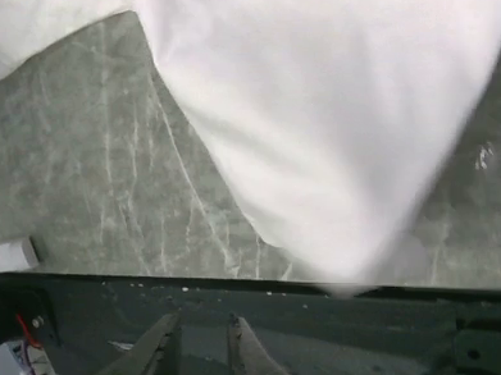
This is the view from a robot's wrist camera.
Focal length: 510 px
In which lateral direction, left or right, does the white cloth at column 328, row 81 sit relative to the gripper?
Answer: Right
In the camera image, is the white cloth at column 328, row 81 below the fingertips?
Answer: No
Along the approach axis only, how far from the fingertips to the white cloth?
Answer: Around 152 mm
